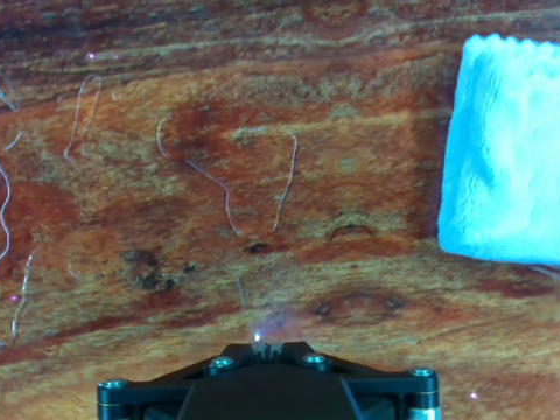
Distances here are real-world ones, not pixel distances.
distance from point [534, 364] to point [455, 69]?
Answer:
242 millimeters
what is distance between point [429, 131] and point [235, 261]
Answer:
183 millimeters
Looking at this photo, what's the depth of point [229, 342]?
Answer:
420 millimeters
Range to point [455, 69]?
Answer:
411 millimeters
Distance between point [7, 160] and point [168, 88] please
Answer:
137 millimeters
